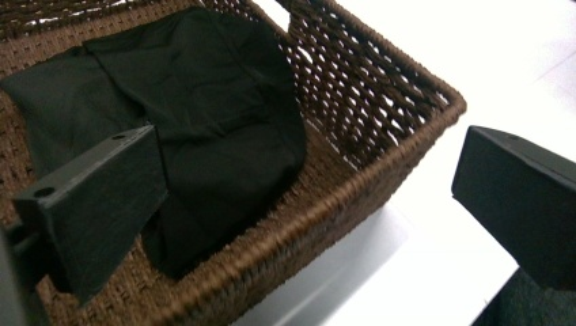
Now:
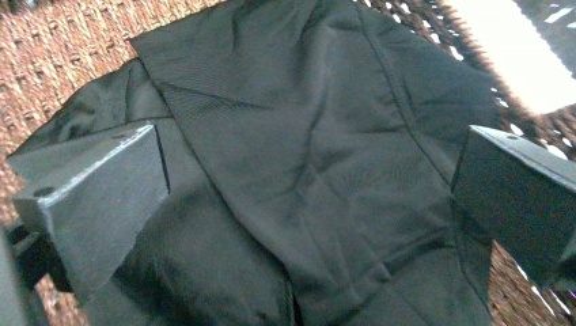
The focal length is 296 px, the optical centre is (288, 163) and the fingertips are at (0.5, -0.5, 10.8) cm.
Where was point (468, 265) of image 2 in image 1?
[285, 134]
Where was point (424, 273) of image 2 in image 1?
[250, 135]
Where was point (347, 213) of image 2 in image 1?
[192, 96]
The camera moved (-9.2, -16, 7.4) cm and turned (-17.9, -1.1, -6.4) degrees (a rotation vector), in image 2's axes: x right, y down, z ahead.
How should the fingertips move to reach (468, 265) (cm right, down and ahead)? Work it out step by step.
Same point in image 1: (285, 134)
Lens distortion: small
Corrected for the turn = (285, 134) rotated by (17.9, 1.1, 6.4) degrees = (300, 35)
Disparity in y = 35 - 265 = -230 px
Pixels from centre = 35 - 163 = -128 px
Depth = (focal length * move down - pixels from centre * move ahead) / disparity = (296 * (-16) - (-128) * 7.4) / (-230) = (-4736 - (-947.2)) / (-230) = -3788.8 / (-230) = 16.5 cm
Right of the camera = (x - centre x) * depth / focal length = (468 - 288) * 16.5 / 296 = 10.0 cm
Down from the camera = (y - centre y) * depth / focal length = (265 - 163) * 16.5 / 296 = 5.7 cm
Offset = (right, down, depth) - fingertips = (10.0, 5.7, 16.5) - (0.5, -0.5, 10.8) = (9.5, 6.2, 5.7) cm
Between the fingers? no
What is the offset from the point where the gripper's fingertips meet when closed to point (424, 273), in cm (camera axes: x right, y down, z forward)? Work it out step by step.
Same point in image 1: (250, 135)
Lens distortion: small
Corrected for the turn = (250, 135) rotated by (17.9, 1.1, 6.4) degrees = (262, 32)
Disparity in y = 32 - 273 = -241 px
Pixels from centre = 32 - 163 = -131 px
Depth = (focal length * move down - pixels from centre * move ahead) / disparity = (296 * (-16) - (-131) * 7.4) / (-241) = (-4736 - (-969.4)) / (-241) = -3766.6 / (-241) = 15.6 cm
Right of the camera ~ 7.3 cm
Down from the camera ~ 5.9 cm
Offset = (right, down, depth) - fingertips = (7.3, 5.9, 15.6) - (0.5, -0.5, 10.8) = (6.8, 6.4, 4.8) cm
Between the fingers? no
